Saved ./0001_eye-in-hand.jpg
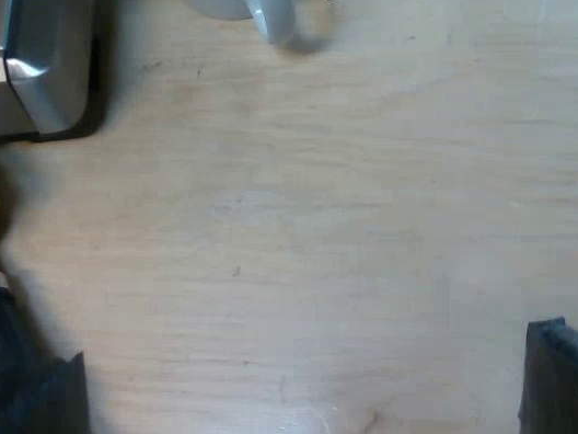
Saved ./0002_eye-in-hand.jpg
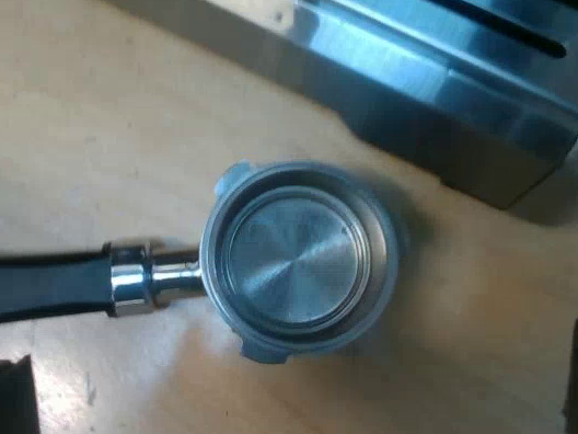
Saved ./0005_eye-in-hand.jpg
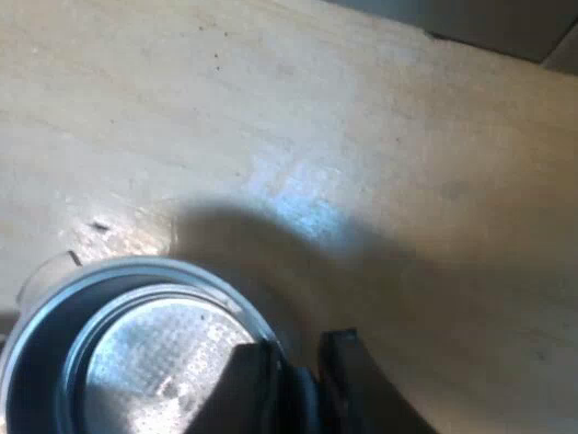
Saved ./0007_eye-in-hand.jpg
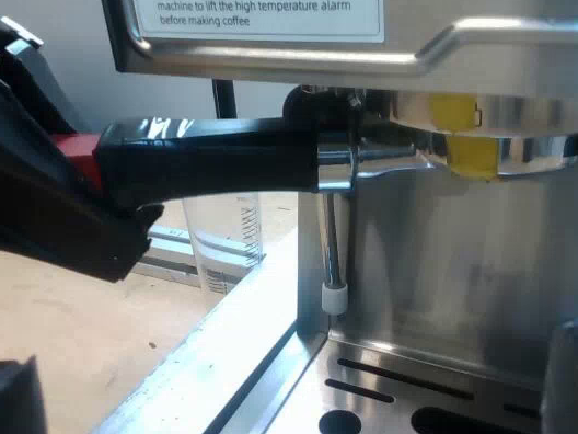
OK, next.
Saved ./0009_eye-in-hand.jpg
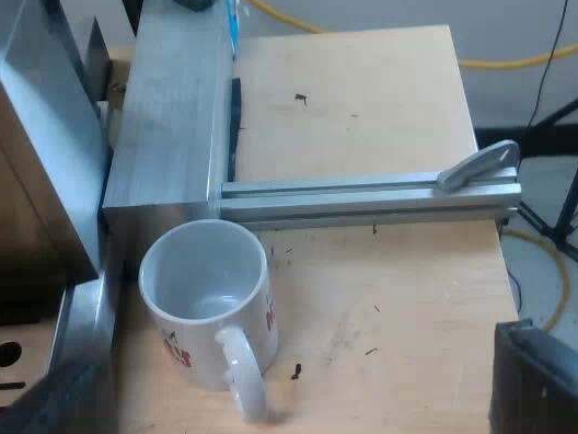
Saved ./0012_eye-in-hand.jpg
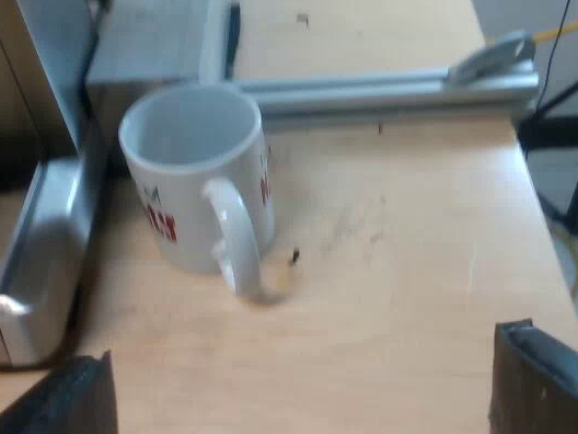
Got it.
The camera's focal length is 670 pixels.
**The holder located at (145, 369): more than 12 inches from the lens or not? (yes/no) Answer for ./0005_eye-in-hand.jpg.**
No

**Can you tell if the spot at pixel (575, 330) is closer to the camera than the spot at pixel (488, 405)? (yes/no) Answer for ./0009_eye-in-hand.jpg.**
No

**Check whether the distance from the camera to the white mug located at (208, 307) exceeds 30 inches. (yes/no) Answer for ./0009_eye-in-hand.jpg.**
No

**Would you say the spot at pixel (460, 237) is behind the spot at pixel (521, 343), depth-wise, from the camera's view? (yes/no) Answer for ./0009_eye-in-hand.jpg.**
Yes

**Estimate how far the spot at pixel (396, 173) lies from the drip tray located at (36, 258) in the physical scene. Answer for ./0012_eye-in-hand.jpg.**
I get 9.7 inches.

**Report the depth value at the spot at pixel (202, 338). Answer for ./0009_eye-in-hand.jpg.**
The spot at pixel (202, 338) sits about 15.9 inches away.

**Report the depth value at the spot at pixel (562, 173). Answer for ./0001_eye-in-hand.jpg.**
It's roughly 12.5 inches from the lens.

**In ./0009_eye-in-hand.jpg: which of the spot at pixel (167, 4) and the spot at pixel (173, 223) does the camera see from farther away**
My answer is the spot at pixel (167, 4).

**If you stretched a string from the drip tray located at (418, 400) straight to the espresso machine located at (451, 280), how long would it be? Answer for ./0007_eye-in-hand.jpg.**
About 2.2 inches apart.

